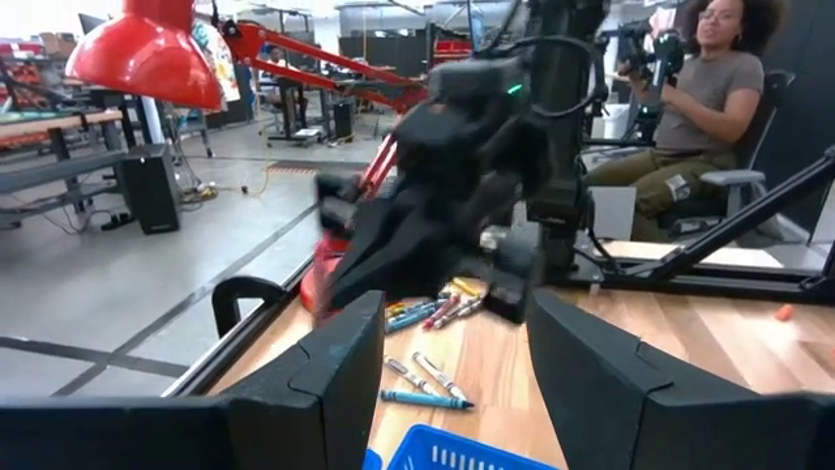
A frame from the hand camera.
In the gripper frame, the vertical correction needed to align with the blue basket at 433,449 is 19.9 cm down.
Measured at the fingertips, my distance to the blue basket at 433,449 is 24.6 cm.
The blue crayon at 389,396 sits 41.8 cm from the camera.
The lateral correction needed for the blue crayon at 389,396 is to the left.
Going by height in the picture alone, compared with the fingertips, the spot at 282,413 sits lower.
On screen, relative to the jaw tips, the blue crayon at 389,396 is lower.
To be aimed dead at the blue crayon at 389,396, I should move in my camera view down.
